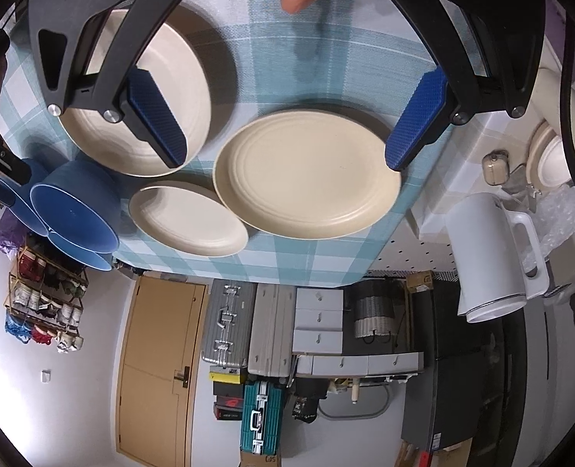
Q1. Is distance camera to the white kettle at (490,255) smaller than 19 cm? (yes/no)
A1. no

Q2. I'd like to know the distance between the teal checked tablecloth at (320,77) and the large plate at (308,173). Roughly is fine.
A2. 13 cm

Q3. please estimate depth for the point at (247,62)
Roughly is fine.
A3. 18 cm

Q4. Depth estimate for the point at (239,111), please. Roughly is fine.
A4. 23 cm

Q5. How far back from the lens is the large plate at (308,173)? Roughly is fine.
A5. 30 cm

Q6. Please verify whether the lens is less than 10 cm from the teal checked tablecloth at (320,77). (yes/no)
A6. no

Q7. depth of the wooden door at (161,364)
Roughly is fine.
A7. 218 cm

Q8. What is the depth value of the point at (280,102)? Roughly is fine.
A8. 22 cm

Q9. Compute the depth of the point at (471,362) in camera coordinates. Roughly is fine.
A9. 164 cm

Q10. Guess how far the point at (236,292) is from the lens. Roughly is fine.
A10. 204 cm

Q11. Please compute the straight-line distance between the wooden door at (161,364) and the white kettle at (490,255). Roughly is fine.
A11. 302 cm

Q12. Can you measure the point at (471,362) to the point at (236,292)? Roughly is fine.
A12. 256 cm

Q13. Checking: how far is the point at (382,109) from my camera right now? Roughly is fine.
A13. 21 cm

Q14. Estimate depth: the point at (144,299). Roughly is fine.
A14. 255 cm

